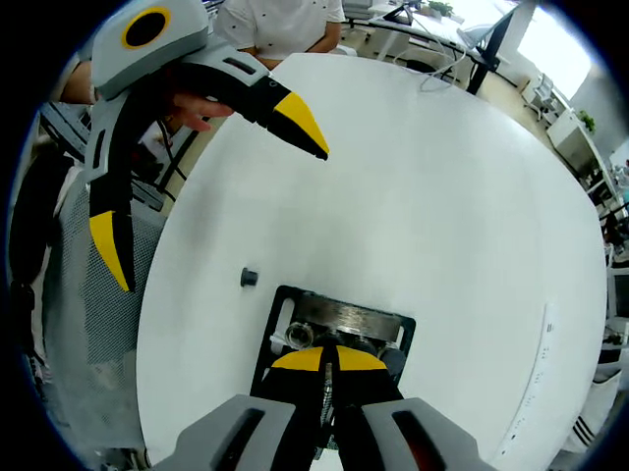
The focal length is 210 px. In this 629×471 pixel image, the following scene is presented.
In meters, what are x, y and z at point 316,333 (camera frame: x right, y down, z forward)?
(-0.005, 0.062, 0.143)

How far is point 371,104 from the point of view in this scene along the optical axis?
26.4cm

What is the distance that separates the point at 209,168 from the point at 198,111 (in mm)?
141

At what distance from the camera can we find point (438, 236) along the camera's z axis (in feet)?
0.676

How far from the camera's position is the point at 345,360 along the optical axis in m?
0.089

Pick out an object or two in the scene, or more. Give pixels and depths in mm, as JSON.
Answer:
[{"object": "vise", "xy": [340, 315], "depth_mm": 145}]

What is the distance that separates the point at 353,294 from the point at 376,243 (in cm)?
5.6

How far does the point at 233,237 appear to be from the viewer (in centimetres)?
21.1

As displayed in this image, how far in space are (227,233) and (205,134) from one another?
152.0 cm

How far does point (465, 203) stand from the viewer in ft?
0.710

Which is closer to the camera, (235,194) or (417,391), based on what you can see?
(417,391)

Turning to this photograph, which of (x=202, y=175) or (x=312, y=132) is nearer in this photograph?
(x=312, y=132)

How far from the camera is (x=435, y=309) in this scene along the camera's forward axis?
0.186m

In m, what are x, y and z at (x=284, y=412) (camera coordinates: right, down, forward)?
(-0.012, 0.050, 0.048)

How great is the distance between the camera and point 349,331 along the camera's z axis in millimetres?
140

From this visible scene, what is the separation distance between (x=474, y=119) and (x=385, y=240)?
0.340 metres

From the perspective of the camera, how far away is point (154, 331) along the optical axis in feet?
0.599

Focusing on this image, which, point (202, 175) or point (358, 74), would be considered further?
point (358, 74)
